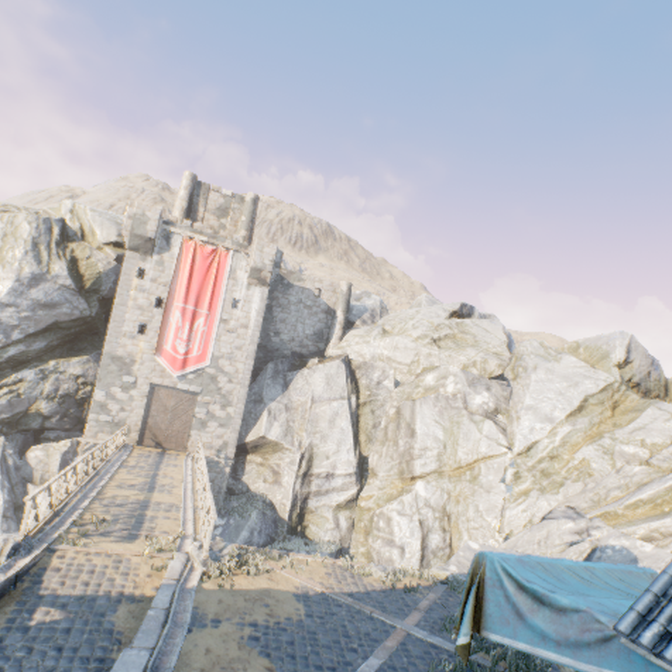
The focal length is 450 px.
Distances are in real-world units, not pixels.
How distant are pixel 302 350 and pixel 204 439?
10037 millimetres

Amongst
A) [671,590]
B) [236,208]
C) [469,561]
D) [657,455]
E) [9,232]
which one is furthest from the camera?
[236,208]

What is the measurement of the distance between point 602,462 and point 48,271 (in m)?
32.8

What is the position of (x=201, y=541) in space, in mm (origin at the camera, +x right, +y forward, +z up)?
(-3770, 12142, -5763)

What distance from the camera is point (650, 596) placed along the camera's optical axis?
3.34 meters

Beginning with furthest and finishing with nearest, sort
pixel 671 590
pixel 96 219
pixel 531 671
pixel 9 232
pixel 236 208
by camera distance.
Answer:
1. pixel 236 208
2. pixel 96 219
3. pixel 9 232
4. pixel 531 671
5. pixel 671 590

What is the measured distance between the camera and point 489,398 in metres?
27.1

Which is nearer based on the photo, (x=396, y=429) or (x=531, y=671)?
(x=531, y=671)

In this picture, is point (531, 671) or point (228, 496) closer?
point (531, 671)

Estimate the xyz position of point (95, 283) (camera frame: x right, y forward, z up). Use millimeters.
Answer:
(-15554, 29900, 3277)

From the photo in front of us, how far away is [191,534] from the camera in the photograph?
13.2 metres

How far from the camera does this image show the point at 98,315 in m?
29.8

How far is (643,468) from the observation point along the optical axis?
1973 centimetres

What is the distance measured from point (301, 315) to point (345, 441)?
10.6 metres

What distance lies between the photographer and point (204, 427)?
29173mm

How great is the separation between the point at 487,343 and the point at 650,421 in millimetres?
12206

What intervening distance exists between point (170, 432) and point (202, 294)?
9.18 metres

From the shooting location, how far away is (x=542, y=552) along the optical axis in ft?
56.8

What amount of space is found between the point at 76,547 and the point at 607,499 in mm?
20429

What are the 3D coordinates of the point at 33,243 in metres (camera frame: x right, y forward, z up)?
(-18.34, 28.32, 5.45)

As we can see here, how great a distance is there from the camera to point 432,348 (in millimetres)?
32644

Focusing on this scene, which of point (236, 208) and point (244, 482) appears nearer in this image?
point (244, 482)

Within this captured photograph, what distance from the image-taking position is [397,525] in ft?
79.1
